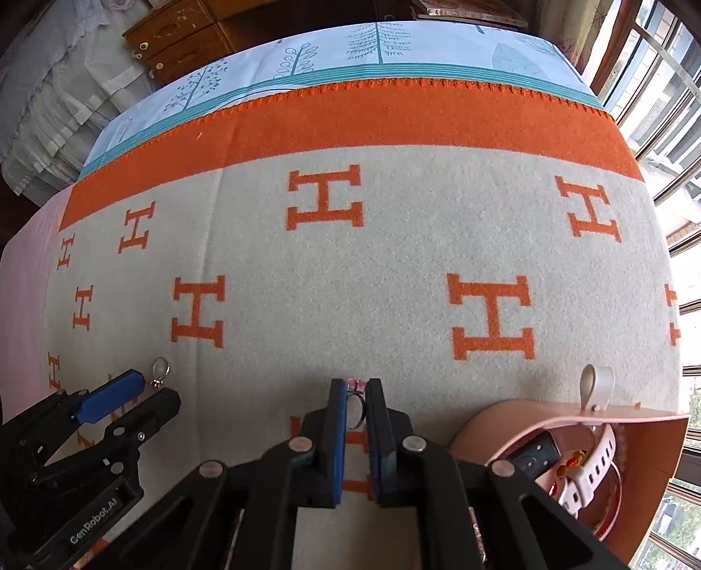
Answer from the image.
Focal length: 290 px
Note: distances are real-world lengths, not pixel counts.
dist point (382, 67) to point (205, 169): 17.0 cm
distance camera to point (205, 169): 19.8 cm
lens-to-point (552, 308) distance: 13.1 cm
